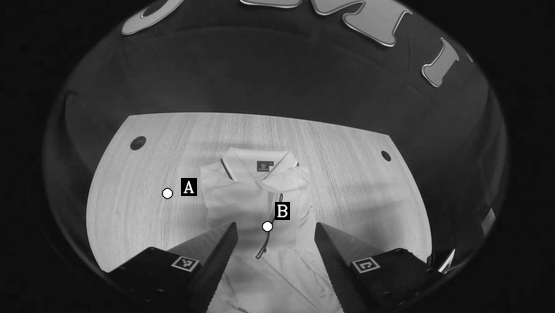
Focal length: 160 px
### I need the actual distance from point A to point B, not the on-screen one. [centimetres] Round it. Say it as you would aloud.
twenty-three centimetres

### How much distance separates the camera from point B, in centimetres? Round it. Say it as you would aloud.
twenty-seven centimetres

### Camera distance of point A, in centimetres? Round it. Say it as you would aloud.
twenty-seven centimetres

